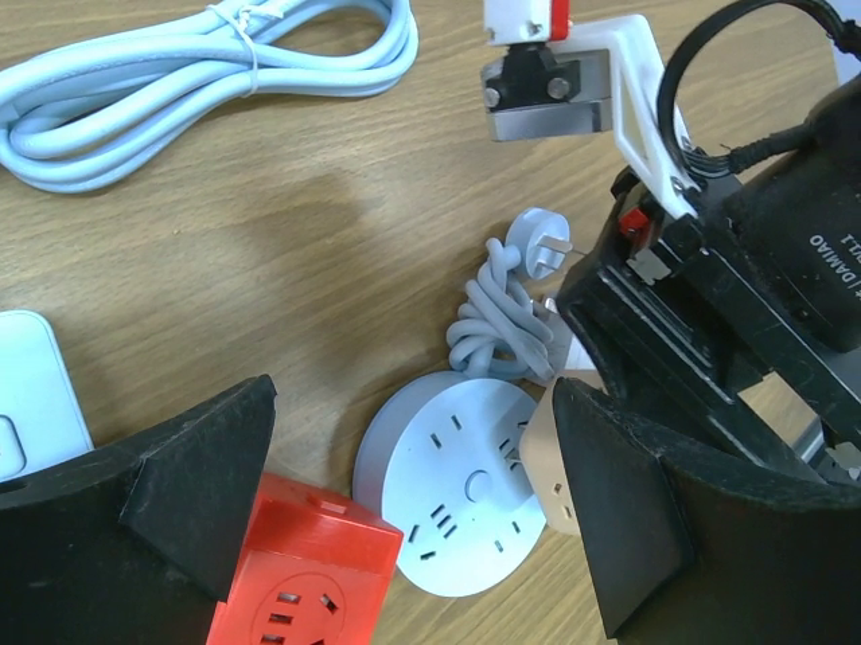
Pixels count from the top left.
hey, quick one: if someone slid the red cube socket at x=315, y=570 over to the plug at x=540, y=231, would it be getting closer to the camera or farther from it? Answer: farther
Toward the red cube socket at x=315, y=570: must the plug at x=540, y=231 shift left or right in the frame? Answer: left
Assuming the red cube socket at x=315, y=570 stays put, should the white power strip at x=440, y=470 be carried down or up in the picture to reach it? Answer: down
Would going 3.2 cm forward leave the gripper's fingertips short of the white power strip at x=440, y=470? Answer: nope
